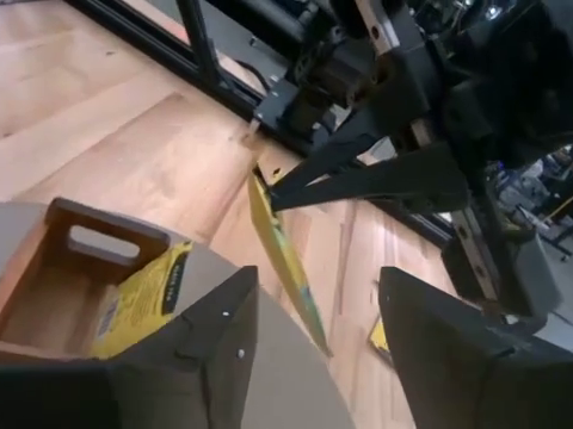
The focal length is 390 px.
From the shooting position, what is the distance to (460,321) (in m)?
0.072

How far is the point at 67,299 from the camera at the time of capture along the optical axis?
0.237 meters

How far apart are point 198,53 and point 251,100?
0.095 m

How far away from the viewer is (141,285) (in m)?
0.224

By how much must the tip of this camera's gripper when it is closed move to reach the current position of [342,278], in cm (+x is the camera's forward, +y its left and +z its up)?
(31.4, -5.0, -5.1)

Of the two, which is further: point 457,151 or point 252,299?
point 457,151

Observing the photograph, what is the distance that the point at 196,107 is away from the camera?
509mm

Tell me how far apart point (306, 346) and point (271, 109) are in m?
0.364

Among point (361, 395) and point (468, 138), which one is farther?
point (361, 395)

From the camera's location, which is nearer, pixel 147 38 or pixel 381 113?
pixel 381 113

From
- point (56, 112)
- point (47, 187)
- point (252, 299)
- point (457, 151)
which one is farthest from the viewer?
point (56, 112)

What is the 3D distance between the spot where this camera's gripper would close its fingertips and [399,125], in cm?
8.3

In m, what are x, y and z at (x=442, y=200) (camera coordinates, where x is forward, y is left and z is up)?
(0.163, -0.066, 0.006)

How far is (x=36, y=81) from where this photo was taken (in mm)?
375

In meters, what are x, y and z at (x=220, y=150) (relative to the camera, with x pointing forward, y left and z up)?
(0.469, 0.080, 0.077)

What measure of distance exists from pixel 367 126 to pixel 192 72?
442mm

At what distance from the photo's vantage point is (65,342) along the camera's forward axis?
0.220m

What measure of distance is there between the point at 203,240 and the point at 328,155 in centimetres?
21.5

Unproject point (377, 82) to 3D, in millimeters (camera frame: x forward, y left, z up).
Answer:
(166, -39, 57)

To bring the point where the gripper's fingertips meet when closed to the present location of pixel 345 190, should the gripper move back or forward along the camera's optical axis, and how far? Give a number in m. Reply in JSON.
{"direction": "forward", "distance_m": 0.053}

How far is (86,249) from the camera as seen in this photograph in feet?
0.780

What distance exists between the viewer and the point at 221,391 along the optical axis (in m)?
0.066

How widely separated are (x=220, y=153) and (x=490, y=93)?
1.156 ft

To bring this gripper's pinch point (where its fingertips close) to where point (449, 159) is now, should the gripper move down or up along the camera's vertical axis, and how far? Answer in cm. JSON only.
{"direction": "up", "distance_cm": 4.1}

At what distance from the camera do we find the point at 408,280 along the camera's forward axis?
94mm

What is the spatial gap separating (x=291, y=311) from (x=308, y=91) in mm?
323

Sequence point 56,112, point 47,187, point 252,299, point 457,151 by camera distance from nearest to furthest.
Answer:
1. point 252,299
2. point 457,151
3. point 47,187
4. point 56,112
